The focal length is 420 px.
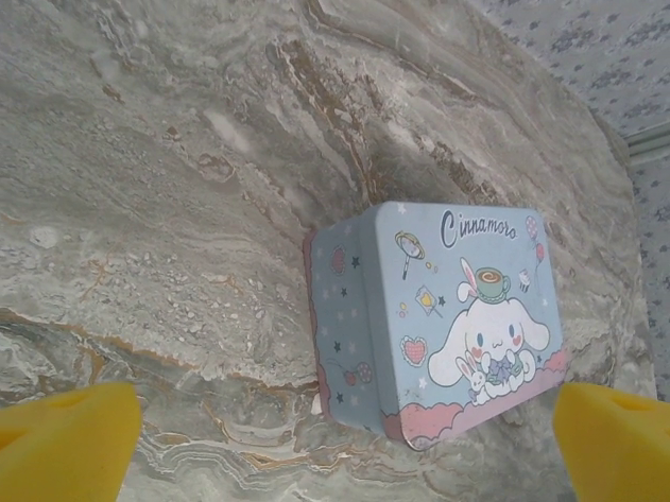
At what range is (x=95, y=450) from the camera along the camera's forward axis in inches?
3.14

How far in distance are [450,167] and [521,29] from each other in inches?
10.70

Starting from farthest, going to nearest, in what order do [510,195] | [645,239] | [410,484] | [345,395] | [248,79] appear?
[645,239] → [510,195] → [410,484] → [248,79] → [345,395]

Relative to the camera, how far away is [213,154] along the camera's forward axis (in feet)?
0.810

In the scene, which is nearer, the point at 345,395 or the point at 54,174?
the point at 54,174

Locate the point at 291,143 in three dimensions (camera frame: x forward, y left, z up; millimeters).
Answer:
(282, 29, 72)

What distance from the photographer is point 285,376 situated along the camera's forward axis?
0.252 metres

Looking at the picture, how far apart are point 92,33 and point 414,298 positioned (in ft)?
0.720

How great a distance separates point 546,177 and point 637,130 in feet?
1.204

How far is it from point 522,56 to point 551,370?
39.9 cm

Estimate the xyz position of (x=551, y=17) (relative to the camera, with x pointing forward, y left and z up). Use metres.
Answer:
(0.494, -0.261, 0.282)

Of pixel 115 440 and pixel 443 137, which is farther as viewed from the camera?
pixel 443 137

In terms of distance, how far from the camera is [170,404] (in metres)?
0.212

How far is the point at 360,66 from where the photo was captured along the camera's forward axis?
1.093 feet

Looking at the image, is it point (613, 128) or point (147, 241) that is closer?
point (147, 241)

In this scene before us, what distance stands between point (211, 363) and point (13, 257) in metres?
0.105

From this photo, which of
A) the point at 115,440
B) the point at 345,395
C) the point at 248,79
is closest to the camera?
the point at 115,440

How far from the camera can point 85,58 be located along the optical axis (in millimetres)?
213

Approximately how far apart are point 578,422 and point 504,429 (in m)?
0.327

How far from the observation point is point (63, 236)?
19.6 centimetres

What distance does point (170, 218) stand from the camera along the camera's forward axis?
8.91 inches

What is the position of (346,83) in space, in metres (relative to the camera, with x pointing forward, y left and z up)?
(0.321, -0.009, 0.130)

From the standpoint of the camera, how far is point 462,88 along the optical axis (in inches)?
16.40
